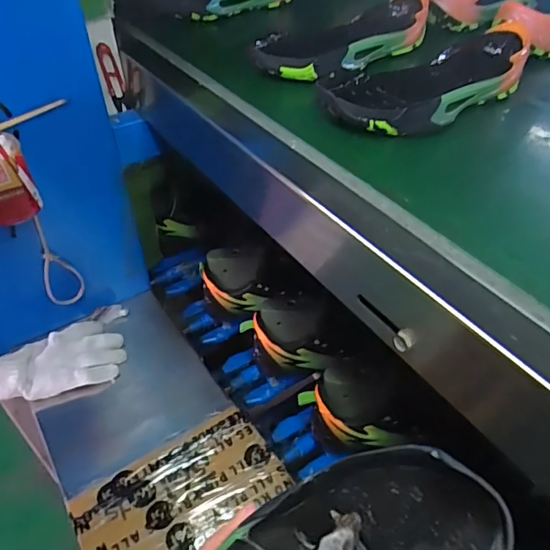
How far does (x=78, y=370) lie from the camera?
2.328 feet

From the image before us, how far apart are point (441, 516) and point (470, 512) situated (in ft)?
0.045

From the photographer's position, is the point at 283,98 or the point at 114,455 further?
the point at 114,455

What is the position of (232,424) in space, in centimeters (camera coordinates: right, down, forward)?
(-5.7, 20.2, 66.7)

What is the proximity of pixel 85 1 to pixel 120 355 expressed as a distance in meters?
0.475

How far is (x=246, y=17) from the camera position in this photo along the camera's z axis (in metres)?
0.767

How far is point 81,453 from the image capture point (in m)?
0.801

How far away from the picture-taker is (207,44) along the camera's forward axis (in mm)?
744

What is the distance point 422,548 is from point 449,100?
0.401 meters

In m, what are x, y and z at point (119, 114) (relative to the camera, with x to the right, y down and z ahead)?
(-0.216, -0.222, 0.685)

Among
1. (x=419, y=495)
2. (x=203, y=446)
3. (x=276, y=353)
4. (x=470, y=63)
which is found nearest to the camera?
(x=419, y=495)

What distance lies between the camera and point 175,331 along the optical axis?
2.761 feet

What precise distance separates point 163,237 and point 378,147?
1.809 ft

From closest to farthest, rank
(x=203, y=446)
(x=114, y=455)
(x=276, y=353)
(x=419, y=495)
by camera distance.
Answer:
(x=419, y=495) < (x=203, y=446) < (x=276, y=353) < (x=114, y=455)

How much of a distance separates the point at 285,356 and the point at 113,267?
0.349 metres

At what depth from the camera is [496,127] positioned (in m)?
0.555

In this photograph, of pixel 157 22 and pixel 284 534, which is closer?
pixel 284 534

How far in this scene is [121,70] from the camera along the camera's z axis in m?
0.659

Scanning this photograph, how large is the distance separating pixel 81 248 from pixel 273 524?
68.2 cm

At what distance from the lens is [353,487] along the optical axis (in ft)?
0.797

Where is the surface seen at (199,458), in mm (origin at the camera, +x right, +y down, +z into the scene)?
(-97, 237, 637)

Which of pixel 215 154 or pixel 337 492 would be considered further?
pixel 215 154

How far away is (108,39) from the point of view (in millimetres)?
629
